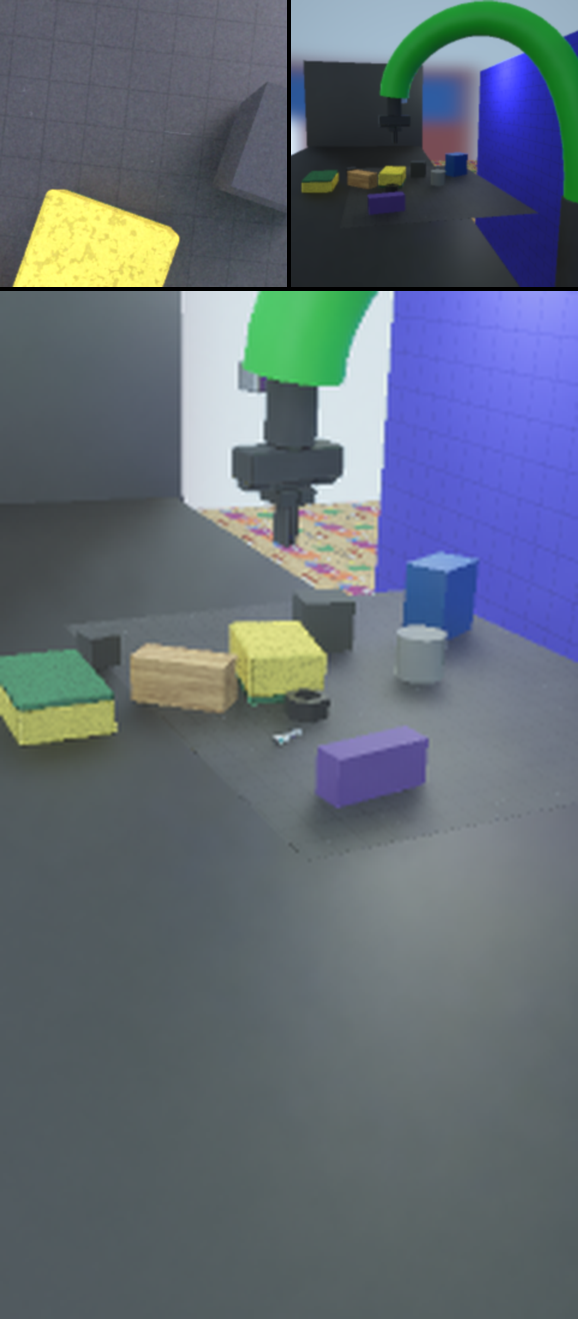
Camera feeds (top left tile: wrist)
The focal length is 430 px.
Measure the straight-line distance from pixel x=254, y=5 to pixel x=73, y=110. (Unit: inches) approximately 4.4 inches
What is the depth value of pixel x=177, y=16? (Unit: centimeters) approximately 23.8 centimeters
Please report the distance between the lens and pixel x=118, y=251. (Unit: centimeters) approximately 18.4 centimeters
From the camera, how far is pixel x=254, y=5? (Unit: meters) approximately 0.239 meters
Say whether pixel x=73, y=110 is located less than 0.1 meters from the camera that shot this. no
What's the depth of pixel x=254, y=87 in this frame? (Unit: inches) approximately 9.2 inches
